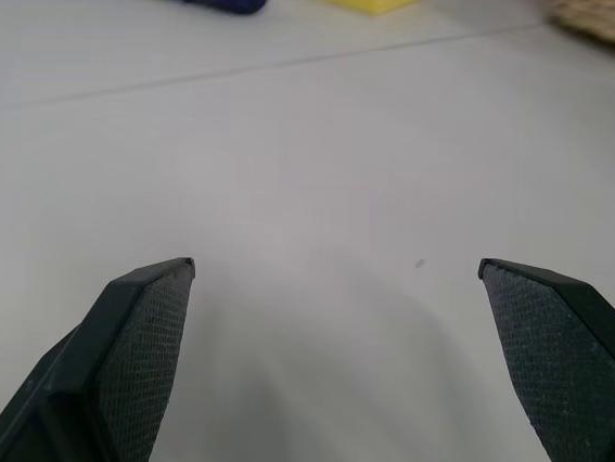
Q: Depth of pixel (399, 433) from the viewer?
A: 11.7cm
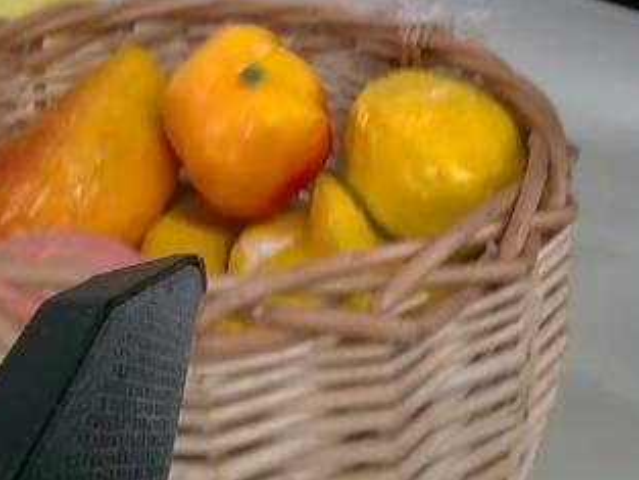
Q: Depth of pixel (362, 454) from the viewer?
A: 16.6cm
